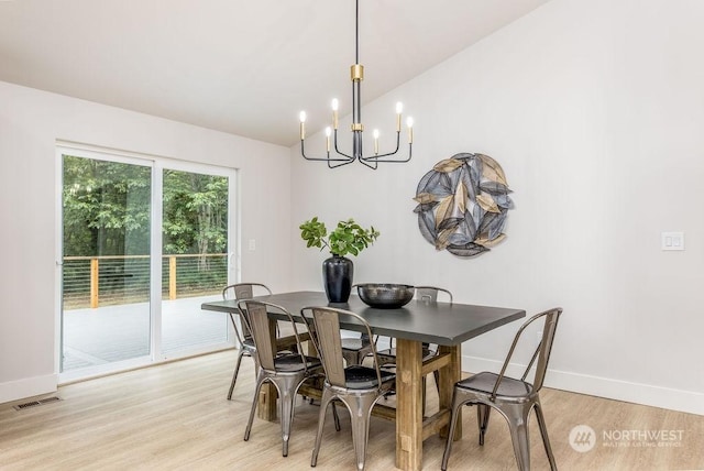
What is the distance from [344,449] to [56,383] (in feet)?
7.94

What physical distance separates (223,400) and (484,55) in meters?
3.48

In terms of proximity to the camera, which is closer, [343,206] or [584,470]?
[584,470]

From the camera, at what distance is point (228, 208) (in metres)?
4.93

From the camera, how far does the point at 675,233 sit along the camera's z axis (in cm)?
315

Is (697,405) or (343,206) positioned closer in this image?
(697,405)

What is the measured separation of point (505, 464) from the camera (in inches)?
93.5

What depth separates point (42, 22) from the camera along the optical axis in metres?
2.83

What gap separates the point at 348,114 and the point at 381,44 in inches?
45.2

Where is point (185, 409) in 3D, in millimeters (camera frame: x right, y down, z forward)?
(-1137, 1190, 3168)

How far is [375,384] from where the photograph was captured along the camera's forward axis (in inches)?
92.6

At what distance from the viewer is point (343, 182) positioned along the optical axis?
16.3ft

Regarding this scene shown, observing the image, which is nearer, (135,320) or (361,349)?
(361,349)

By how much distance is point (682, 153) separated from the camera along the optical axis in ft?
10.2

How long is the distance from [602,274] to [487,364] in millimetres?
1197

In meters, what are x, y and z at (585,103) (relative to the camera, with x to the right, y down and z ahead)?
(1.76, -0.99, 3.50)

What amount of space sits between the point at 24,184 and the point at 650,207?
4.47 metres

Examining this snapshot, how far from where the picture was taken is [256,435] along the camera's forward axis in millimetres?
2764

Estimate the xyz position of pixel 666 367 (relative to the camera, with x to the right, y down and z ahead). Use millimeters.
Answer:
(2151, 900, 3180)

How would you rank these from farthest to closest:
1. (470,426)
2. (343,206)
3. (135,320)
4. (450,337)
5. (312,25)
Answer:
(343,206), (135,320), (312,25), (470,426), (450,337)

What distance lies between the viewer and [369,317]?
2.48 m

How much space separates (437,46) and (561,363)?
9.12 ft

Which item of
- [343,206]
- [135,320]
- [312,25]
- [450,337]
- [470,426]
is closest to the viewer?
[450,337]
